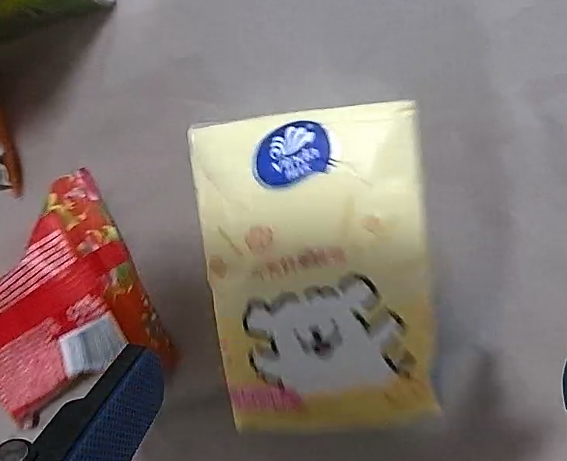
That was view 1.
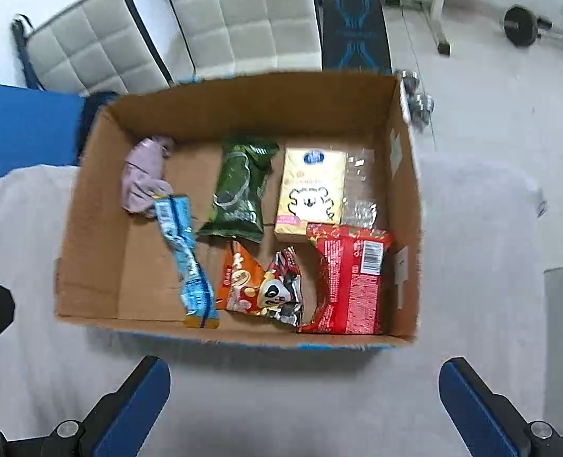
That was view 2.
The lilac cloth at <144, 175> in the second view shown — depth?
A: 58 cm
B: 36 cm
B: 36 cm
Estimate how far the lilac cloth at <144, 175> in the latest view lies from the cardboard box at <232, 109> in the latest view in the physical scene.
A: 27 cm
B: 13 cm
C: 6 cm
B: 13 cm
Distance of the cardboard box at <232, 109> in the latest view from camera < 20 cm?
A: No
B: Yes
A: No
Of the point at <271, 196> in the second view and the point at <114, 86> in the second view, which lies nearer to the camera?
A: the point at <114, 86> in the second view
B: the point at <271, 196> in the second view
B: the point at <271, 196> in the second view
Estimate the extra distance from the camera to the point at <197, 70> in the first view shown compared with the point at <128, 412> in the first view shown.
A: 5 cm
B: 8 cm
A: 5 cm
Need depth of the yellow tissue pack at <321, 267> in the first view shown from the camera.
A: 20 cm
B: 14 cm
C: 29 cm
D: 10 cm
B: 14 cm
